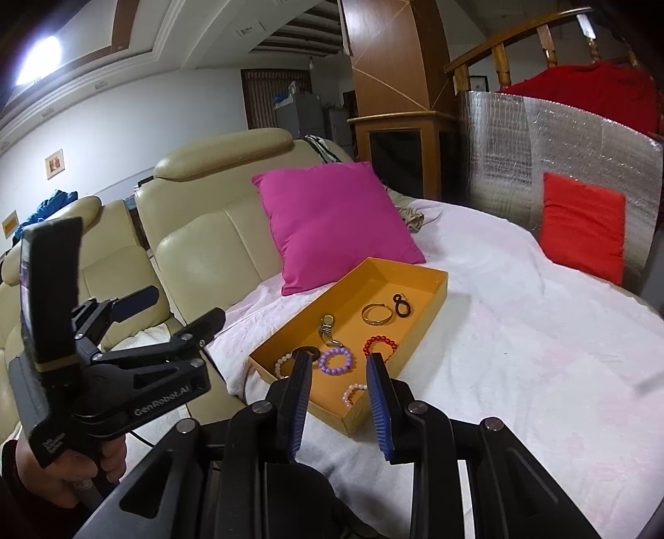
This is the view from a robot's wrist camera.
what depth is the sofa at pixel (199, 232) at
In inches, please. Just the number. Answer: 24.2
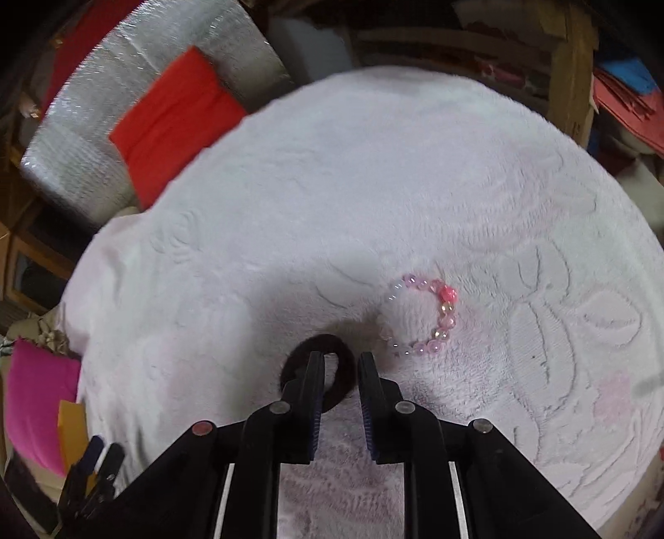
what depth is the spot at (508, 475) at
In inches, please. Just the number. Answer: 1.7
